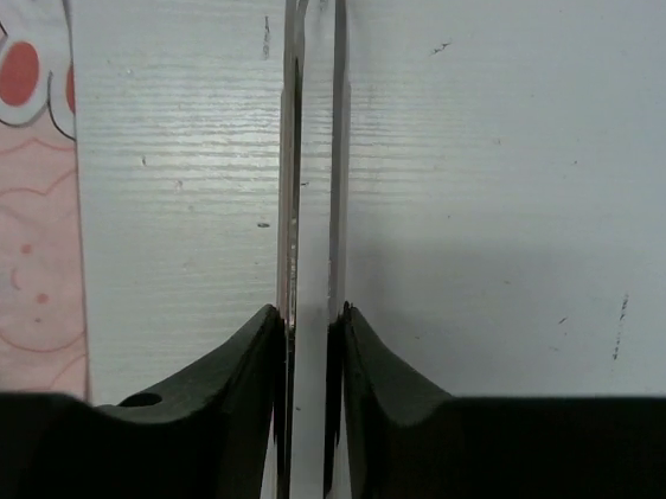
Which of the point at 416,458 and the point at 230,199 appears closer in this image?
the point at 416,458

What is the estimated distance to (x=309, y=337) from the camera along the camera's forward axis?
179 millimetres

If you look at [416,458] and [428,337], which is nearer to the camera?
[416,458]

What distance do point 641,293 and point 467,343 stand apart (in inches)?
2.74

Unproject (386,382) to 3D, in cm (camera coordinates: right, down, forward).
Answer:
(1.0, 2.5, 8.5)

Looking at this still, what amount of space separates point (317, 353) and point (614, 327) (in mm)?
116

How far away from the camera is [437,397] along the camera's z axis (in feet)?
0.254

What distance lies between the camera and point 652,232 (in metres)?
0.176

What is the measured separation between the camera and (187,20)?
17.2 cm

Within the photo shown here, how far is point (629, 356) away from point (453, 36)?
0.460ft

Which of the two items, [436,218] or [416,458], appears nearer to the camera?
[416,458]

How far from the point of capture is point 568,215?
176mm

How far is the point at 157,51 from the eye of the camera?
0.173m

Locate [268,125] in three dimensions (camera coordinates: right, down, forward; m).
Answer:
(-0.024, -0.046, 0.174)

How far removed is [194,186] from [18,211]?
69 mm

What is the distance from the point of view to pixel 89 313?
0.180 metres

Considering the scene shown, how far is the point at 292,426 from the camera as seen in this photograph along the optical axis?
181mm

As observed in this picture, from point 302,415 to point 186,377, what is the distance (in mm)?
105

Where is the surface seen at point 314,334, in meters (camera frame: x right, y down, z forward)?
(-0.007, 0.033, 0.179)

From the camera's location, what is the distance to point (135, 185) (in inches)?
6.94

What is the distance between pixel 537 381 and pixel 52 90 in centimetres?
21.6
